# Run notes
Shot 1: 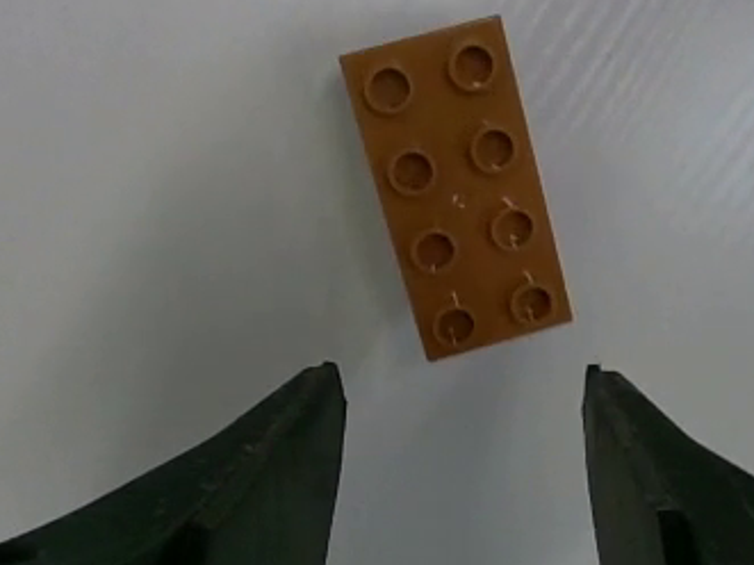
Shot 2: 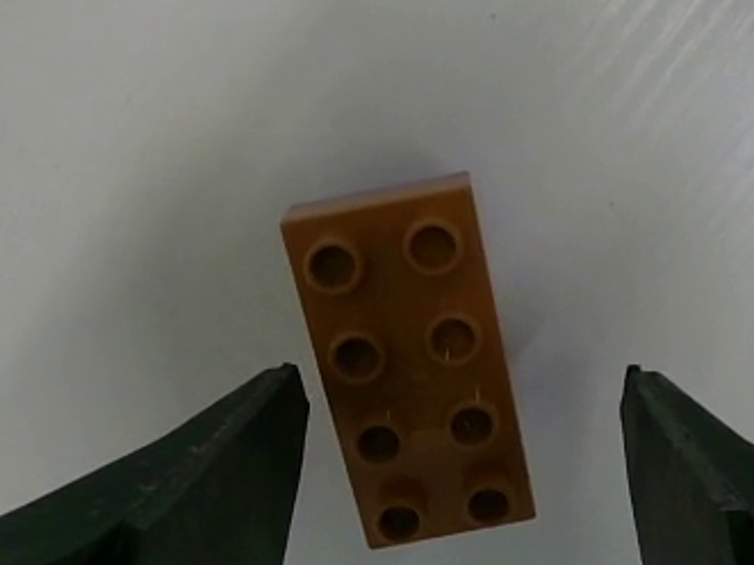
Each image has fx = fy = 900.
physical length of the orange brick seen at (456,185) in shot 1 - 6.1cm.
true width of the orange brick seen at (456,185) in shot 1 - 3.0cm.
